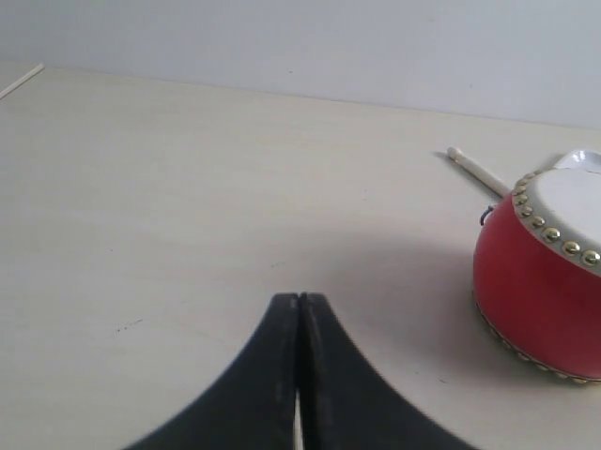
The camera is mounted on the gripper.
claw tip to the drum at (540, 282) distance	0.22 m
